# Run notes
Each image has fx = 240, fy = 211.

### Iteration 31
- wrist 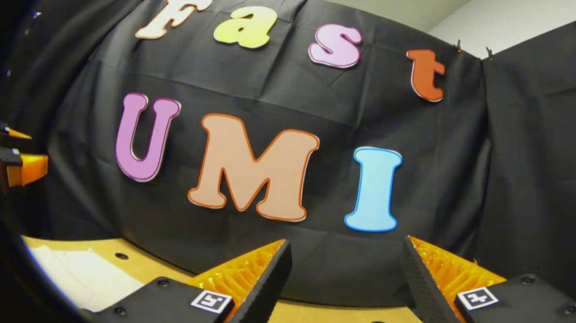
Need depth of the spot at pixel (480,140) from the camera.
719 millimetres


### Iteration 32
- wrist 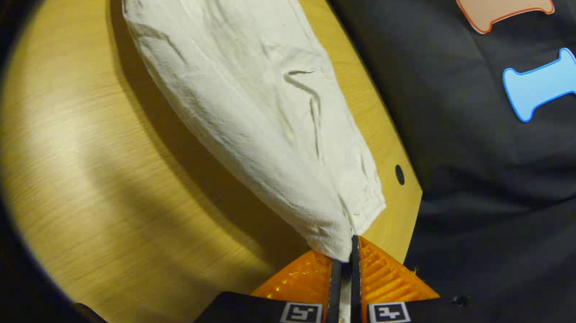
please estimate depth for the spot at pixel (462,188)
567 millimetres

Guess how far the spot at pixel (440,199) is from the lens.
629 millimetres

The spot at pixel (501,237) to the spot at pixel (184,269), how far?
824 millimetres

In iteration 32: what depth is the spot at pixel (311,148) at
281 millimetres

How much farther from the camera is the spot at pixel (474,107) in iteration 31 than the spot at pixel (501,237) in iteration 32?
274 millimetres

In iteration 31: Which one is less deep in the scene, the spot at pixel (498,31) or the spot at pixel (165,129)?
The spot at pixel (165,129)

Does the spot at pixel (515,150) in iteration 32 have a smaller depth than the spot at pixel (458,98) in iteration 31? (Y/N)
Y

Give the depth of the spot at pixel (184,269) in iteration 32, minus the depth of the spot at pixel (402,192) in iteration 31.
-539 millimetres

